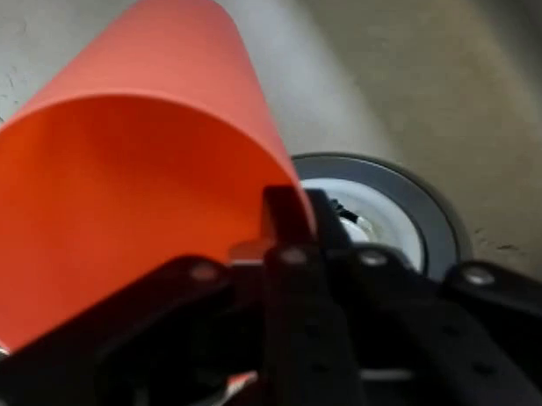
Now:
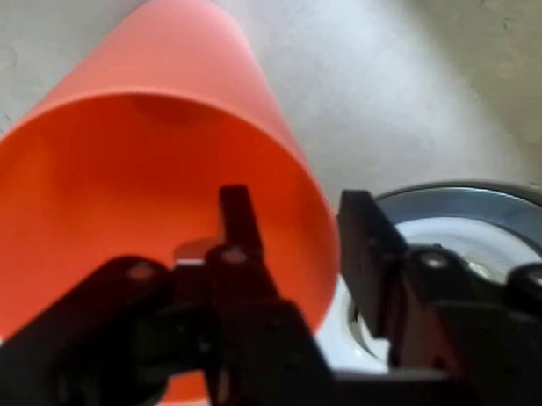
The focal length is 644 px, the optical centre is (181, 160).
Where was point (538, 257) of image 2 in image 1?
[406, 217]
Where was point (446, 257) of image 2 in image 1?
on the gripper
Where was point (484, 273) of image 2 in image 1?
[364, 225]
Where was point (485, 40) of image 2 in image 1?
[365, 53]
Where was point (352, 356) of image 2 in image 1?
hidden
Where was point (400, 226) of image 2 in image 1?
[302, 182]
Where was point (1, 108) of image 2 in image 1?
[11, 61]
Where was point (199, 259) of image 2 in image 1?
on the gripper
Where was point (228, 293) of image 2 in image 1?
on the gripper
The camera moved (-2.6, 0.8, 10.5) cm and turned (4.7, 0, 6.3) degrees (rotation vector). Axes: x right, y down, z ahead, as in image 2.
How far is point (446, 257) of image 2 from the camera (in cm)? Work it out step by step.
In image 1: it moves with the camera, so can't triangulate
Depth by eye ~ 13.0 cm
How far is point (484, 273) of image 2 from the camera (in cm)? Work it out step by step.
In image 1: (364, 225)
Lens distortion: small
Corrected for the turn = (364, 225) rotated by (-4.7, 0, -6.3) degrees = (375, 258)
Parallax in x = 375 - 484 = -109 px
Pixels from centre = 375 - 181 = 194 px
Depth = (focal length * move right - pixels from centre * move ahead) / parallax = (644 * (-2.6) - 194 * 10.5) / (-109) = (-1674.4 - 2037) / (-109) = -3711.4 / (-109) = 34.0 cm
